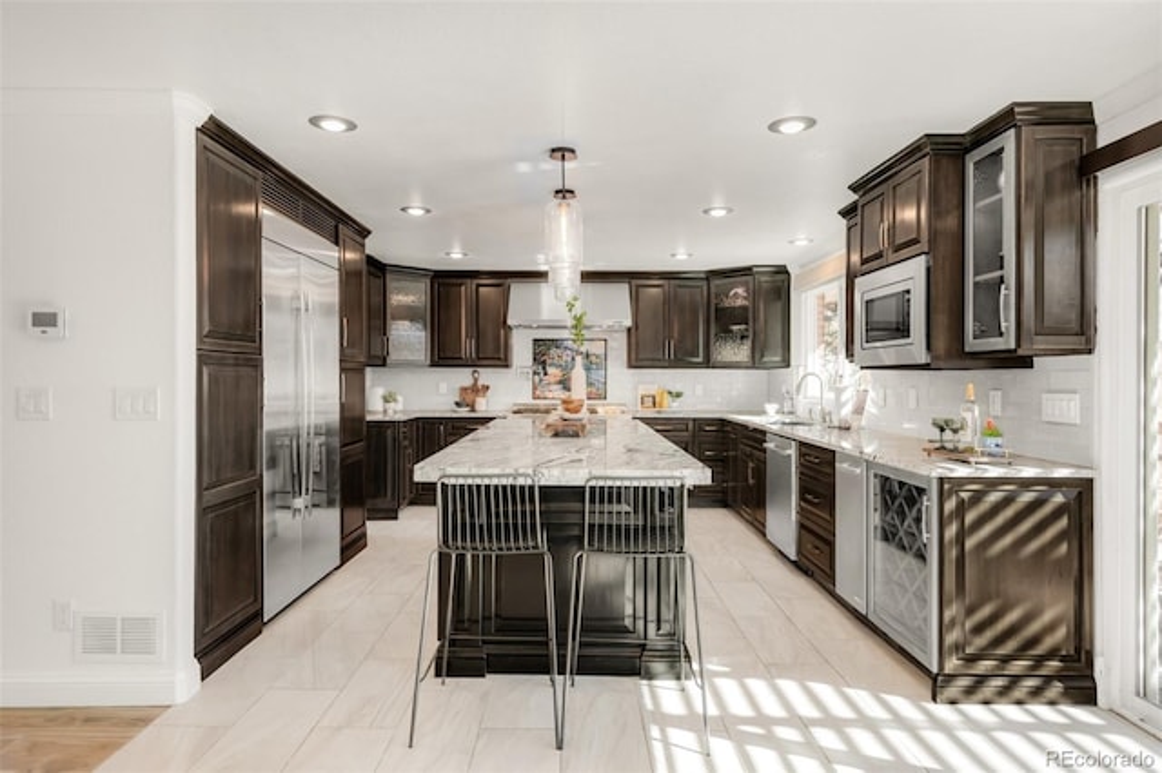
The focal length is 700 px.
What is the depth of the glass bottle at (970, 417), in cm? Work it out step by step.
Endpoints: (970, 382), (969, 450)
Physical size ≈ 32.2 cm
Size in the image = √((970 − 969)² + (450 − 382)²) = 68 px
Depth = focal length × physical size / size in the image = 700 × 32.2 / 68 = 331.5 cm
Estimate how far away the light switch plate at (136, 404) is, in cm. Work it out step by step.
Endpoints: (113, 404), (159, 404)
Physical size ≈ 19.1 cm
Size in the image = 159 − 113 = 46 px
Depth = focal length × physical size / size in the image = 700 × 19.1 / 46 = 290.7 cm
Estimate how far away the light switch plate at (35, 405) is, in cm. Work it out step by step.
Endpoints: (15, 404), (51, 404)
Physical size ≈ 14.6 cm
Size in the image = 51 − 15 = 36 px
Depth = focal length × physical size / size in the image = 700 × 14.6 / 36 = 283.9 cm
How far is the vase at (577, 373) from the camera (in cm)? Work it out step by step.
Endpoints: (579, 353), (577, 399)
Physical size ≈ 28.6 cm
Size in the image = √((579 − 577)² + (399 − 353)²) = 46 px
Depth = focal length × physical size / size in the image = 700 × 28.6 / 46 = 435.2 cm
